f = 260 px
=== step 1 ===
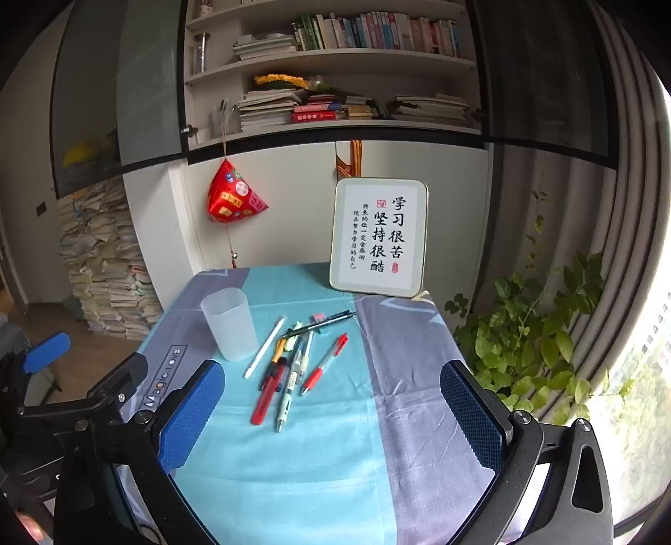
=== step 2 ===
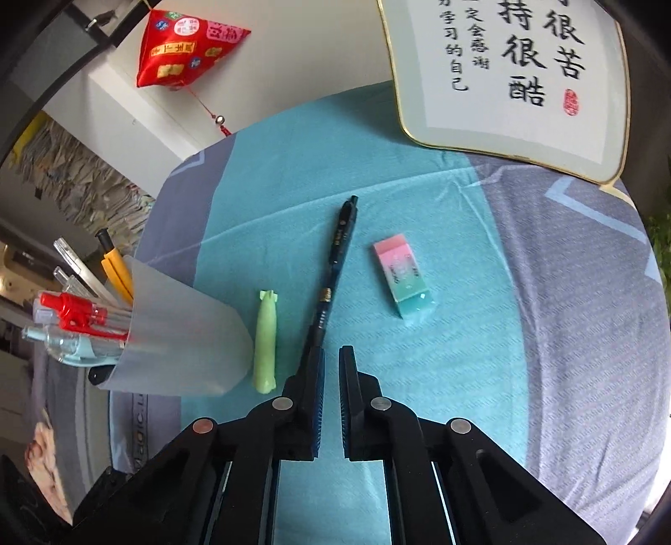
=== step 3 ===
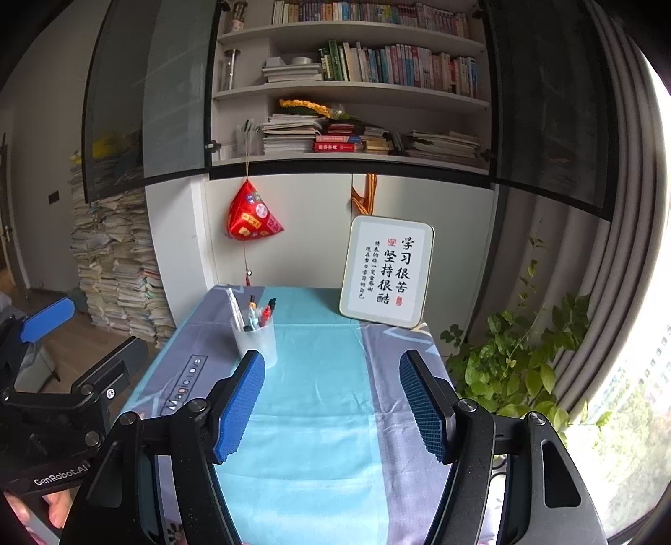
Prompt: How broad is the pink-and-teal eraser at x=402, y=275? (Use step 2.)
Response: 20 mm

